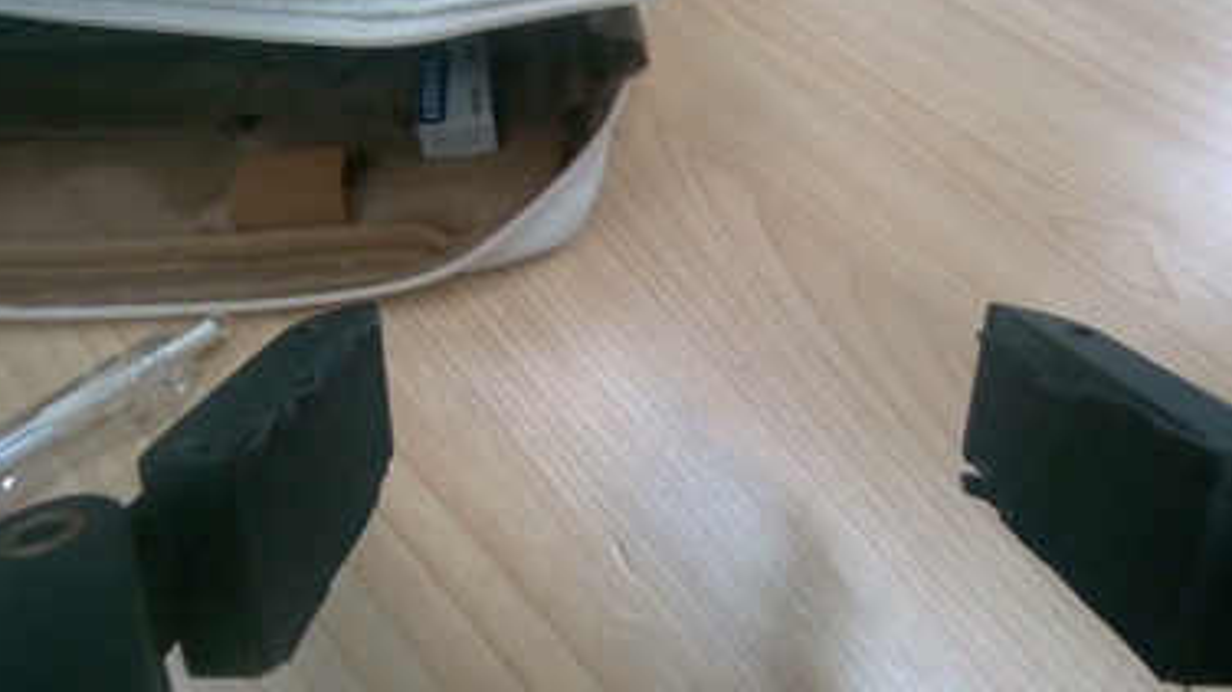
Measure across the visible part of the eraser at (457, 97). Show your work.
True span ≈ 1.6 cm
Edges: (420, 102), (489, 94)
Span in pixels = √((489 - 420)² + (102 - 94)²) = 69 px
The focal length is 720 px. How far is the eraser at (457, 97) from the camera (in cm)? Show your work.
Depth = focal length · true span / span in pixels = 720 · 1.6 / 69 = 16.7 cm
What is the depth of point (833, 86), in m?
0.198
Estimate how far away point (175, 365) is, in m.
0.159
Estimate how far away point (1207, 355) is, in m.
0.158
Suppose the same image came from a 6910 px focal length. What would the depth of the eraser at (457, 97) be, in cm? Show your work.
Depth = focal length · true span / span in pixels = 6910 · 1.6 / 69 = 160.2 cm
